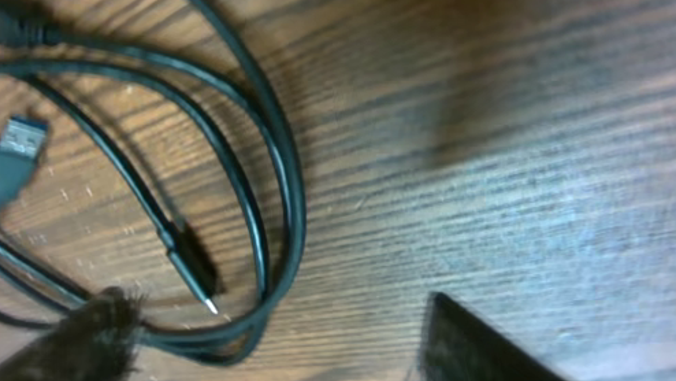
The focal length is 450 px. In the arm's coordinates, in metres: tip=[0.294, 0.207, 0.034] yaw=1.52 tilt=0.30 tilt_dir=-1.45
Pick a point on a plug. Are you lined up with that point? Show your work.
Plug: pixel (2, 17)
Going straight down, the gripper lands at: (327, 204)
Error right in the picture ≈ -0.092 m
Error up in the picture ≈ 0.051 m
Picture right, in the arm's axes = (cos(yaw), sin(yaw)) = (cos(1.52), sin(1.52)) = (0.051, 0.999)
Picture up, in the arm's axes = (-sin(yaw), cos(yaw)) = (-0.999, 0.051)
Move = error right * picture right + error up * picture up = -0.092 * (0.051, 0.999) + 0.051 * (-0.999, 0.051) = (-0.056, -0.089) m
Goal = tip + move = (0.294, 0.207) + (-0.056, -0.089) = (0.238, 0.118) m
Distance to move = sqrt((-0.056)^2 + (-0.089)^2) = 0.105 m
Lined up (within 0.02 m)? 0.105 >= 0.02, so no
